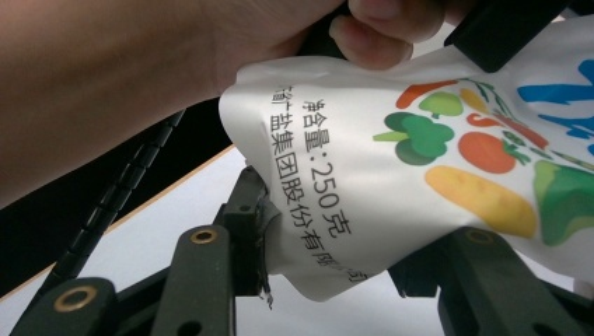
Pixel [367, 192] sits 3 inches from the camera.
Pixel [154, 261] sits 12 inches from the camera.
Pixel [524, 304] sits 2 inches from the camera.
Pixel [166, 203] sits 16 inches from the camera.
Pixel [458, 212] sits 3 inches from the camera.
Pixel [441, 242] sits 3 inches from the camera.
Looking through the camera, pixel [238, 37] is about 5 inches away.
